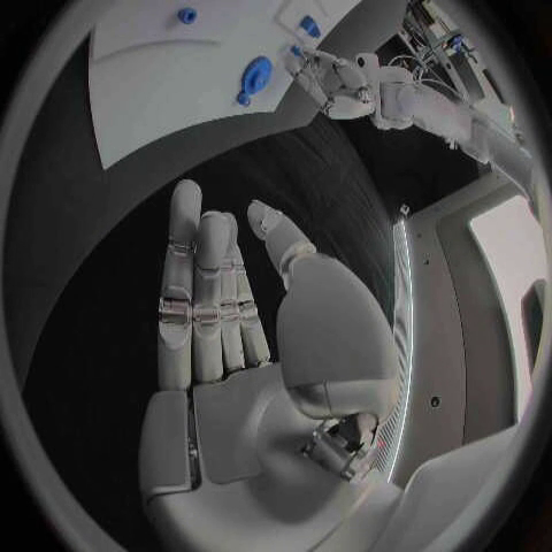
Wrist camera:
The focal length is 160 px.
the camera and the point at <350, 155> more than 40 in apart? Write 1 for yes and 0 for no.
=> 1
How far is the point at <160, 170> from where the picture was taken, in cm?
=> About 20.2 cm.
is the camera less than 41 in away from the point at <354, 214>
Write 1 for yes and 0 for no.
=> 0
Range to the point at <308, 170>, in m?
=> The point at <308, 170> sits about 1.183 m away.
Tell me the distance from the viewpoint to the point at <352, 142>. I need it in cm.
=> It's 232.8 cm away.
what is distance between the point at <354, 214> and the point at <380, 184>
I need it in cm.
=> About 198.3 cm.
